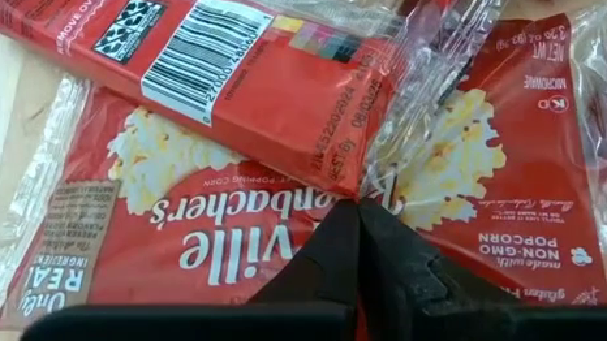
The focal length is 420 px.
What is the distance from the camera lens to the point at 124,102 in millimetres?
141

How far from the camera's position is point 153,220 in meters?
0.120

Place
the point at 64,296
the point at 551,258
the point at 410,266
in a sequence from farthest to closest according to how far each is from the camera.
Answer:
the point at 64,296 > the point at 551,258 > the point at 410,266

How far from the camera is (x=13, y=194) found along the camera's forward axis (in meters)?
0.148

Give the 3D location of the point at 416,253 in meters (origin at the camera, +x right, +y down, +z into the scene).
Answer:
(0.020, 0.015, 0.075)

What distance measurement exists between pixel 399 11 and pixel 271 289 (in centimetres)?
8.5

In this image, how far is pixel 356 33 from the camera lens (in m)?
0.113

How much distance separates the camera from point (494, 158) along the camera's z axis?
10.6 centimetres

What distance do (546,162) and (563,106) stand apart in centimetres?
1.7

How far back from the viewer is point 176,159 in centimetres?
12.7

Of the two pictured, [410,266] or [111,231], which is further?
[111,231]

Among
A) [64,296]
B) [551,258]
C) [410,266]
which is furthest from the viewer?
[64,296]

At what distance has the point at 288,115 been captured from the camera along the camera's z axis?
4.31 inches

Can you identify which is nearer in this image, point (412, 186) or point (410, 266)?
point (410, 266)

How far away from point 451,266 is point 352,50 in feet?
0.210

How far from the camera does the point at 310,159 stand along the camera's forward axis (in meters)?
0.105

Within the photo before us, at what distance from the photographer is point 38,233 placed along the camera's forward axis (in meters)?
0.134

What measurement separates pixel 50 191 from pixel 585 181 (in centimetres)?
16.3

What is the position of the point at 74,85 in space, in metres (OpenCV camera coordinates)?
(-0.086, -0.032, 0.159)

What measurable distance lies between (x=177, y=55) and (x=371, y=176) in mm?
68

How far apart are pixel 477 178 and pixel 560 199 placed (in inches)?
0.79

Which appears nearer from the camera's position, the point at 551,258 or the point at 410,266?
the point at 410,266

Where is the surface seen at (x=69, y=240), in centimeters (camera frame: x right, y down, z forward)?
(-6.7, 2.0, 12.4)
